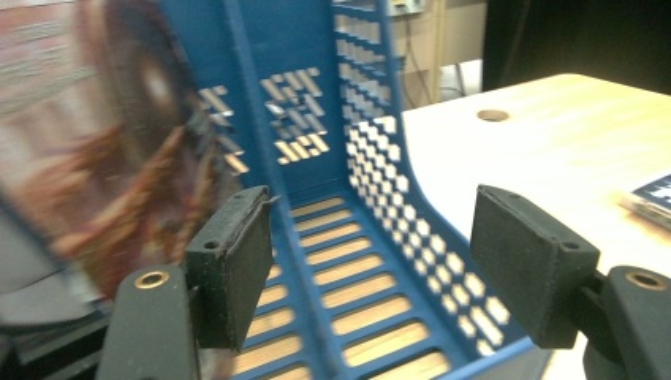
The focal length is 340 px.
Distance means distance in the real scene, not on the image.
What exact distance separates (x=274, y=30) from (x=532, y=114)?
401mm

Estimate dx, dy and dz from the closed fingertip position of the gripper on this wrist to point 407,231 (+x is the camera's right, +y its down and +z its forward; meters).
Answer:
(0.041, 0.024, 0.133)

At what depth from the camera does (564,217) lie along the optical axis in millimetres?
310

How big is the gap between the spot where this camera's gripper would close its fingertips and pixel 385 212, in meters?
0.170

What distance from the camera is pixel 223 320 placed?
0.238 feet

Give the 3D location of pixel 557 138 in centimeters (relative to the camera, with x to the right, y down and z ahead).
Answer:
(28.2, -6.4, 43.1)

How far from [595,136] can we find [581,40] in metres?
1.279

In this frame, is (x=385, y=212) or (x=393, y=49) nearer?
(x=393, y=49)

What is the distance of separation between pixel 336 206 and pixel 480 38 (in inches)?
64.14

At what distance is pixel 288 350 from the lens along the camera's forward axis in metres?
0.227

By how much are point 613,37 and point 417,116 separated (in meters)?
1.237

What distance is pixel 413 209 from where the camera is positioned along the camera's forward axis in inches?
8.78

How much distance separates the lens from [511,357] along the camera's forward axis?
0.130 meters

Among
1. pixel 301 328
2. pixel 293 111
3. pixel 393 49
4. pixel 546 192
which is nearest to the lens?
pixel 393 49

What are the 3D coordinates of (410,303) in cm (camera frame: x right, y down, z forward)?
(5.4, 8.2, 24.6)

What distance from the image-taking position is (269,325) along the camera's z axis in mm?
244

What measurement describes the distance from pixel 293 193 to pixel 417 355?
19.8 centimetres

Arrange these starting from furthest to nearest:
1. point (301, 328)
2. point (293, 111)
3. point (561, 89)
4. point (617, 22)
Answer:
point (617, 22)
point (561, 89)
point (293, 111)
point (301, 328)

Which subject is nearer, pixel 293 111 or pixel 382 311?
pixel 382 311

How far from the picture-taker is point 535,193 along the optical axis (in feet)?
1.119

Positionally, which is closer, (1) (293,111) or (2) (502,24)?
(1) (293,111)

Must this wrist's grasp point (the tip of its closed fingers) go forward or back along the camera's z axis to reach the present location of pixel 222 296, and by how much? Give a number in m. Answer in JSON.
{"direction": "back", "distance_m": 0.041}

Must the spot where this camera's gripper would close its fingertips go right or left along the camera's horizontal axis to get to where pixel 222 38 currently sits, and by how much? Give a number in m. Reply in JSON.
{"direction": "left", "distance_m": 0.098}

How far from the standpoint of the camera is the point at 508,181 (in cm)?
36.5

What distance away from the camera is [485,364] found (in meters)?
0.127

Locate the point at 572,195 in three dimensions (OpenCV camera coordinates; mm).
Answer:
(233, 6, 334)

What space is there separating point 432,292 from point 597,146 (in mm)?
326
